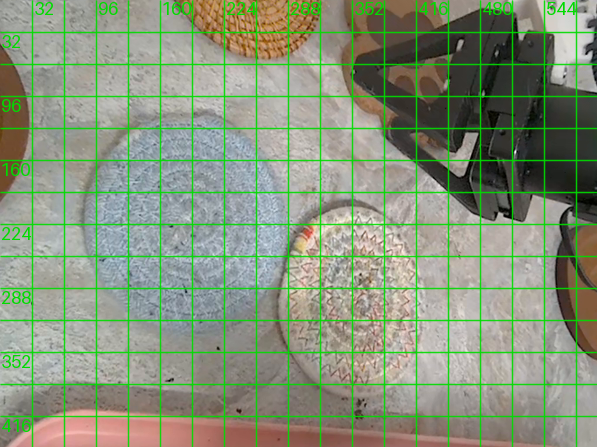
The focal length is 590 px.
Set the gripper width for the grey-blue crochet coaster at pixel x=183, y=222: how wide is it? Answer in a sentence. Edge to edge, the grey-blue crochet coaster at pixel x=183, y=222 spans 10.6 cm.
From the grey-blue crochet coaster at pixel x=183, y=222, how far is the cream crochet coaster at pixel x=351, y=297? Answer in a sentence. The distance separating the grey-blue crochet coaster at pixel x=183, y=222 and the cream crochet coaster at pixel x=351, y=297 is roughly 10.8 cm.
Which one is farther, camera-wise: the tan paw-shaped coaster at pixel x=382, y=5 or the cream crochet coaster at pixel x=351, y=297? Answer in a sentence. Between the tan paw-shaped coaster at pixel x=382, y=5 and the cream crochet coaster at pixel x=351, y=297, the more distant from the lens is the tan paw-shaped coaster.
